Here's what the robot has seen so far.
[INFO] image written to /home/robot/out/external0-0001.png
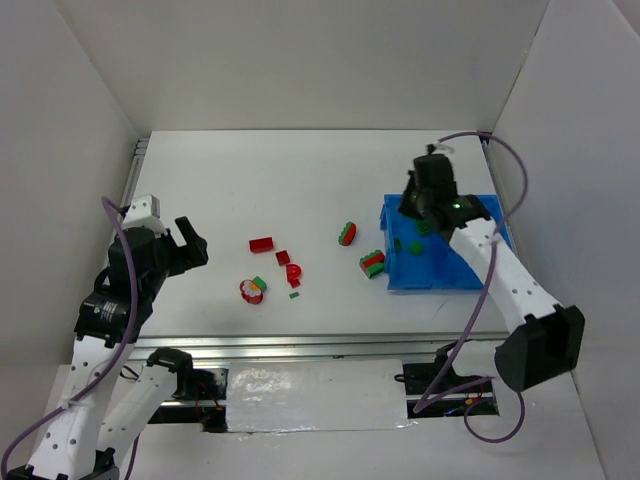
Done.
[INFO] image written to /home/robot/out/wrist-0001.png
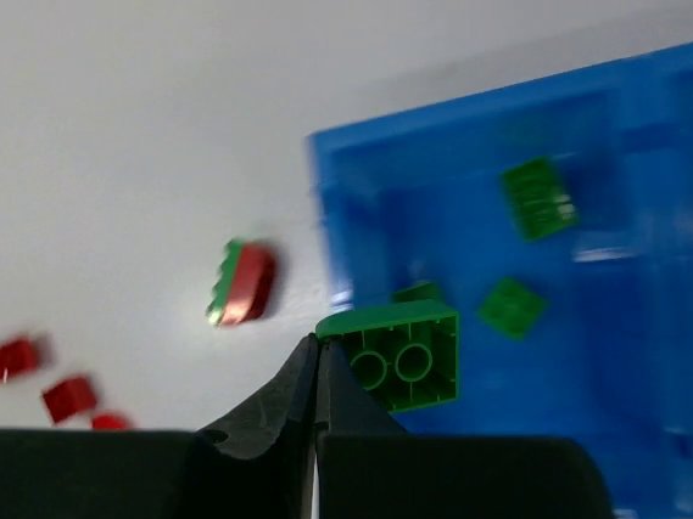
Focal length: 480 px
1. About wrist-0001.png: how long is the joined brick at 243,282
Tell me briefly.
Maybe 6.2 cm.
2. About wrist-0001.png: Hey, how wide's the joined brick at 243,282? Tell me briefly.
Best guess: 3.9 cm.
